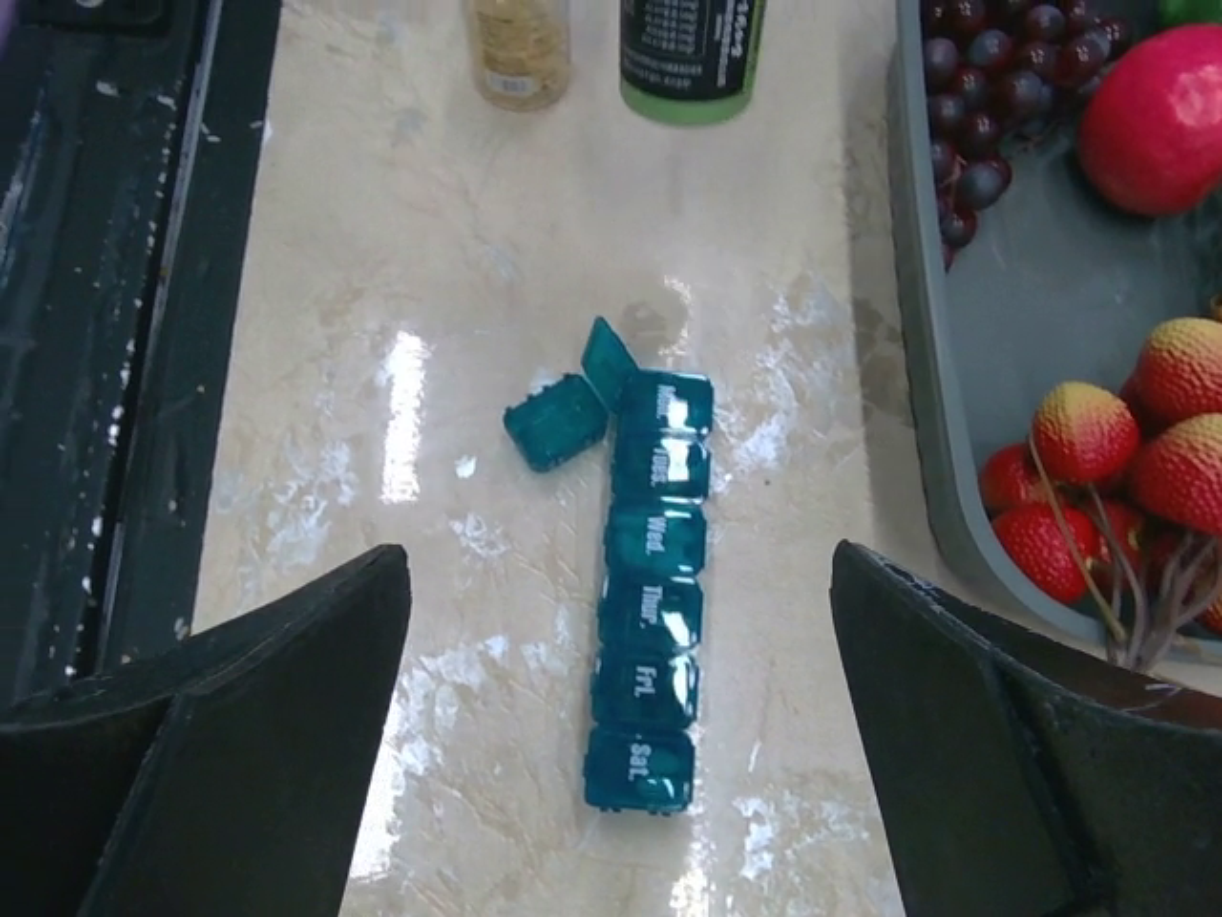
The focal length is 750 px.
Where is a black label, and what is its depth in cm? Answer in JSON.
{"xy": [684, 48], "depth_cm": 25.8}
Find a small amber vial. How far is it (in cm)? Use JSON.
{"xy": [520, 37], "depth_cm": 34.0}
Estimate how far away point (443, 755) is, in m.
0.292
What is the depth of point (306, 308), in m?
0.342
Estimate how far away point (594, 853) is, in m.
0.286
